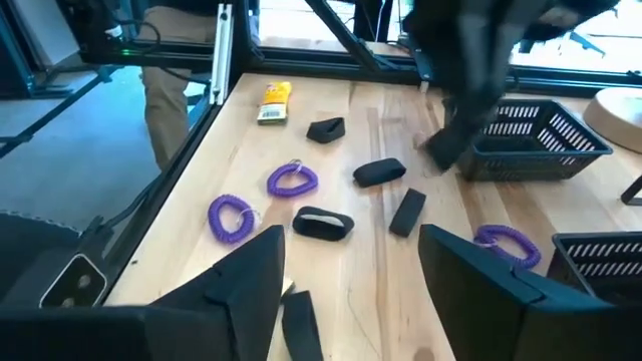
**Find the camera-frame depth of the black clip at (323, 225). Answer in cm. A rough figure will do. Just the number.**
31

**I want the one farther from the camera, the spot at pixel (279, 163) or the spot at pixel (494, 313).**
spot at pixel (279, 163)

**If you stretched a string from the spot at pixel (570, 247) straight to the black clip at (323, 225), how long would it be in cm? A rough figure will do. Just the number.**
20

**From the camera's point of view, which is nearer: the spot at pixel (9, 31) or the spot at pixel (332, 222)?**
spot at pixel (332, 222)

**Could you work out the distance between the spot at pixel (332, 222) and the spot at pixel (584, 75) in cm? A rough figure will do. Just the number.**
56

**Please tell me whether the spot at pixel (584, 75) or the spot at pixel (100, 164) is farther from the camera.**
spot at pixel (100, 164)

